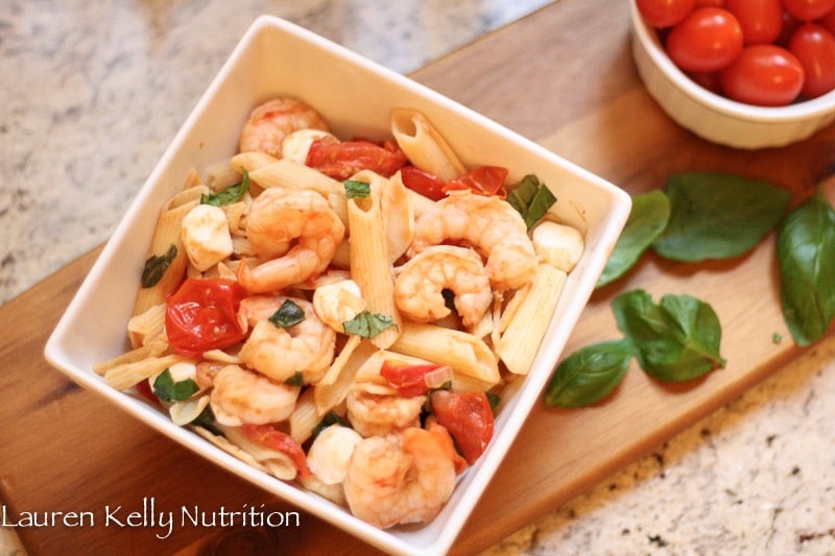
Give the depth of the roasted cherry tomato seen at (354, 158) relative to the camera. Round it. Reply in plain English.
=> Relative to the camera, the roasted cherry tomato seen at (354, 158) sits at a depth of 43 cm.
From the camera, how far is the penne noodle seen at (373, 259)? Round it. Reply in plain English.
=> The camera's distance to the penne noodle seen at (373, 259) comes out to 40 cm.
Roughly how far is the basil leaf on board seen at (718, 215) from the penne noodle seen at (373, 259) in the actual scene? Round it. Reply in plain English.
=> Straight-line distance, the basil leaf on board seen at (718, 215) to the penne noodle seen at (373, 259): 13 cm.
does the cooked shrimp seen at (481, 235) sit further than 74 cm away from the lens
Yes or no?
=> No
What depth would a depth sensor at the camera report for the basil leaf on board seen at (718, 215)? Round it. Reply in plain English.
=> The basil leaf on board seen at (718, 215) has a depth from the camera of 47 cm.
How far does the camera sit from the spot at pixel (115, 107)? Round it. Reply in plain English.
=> The range from the camera to the spot at pixel (115, 107) is 50 cm.
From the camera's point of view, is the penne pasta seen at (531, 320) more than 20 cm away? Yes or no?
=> Yes
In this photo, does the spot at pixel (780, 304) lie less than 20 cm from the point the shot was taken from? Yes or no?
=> No
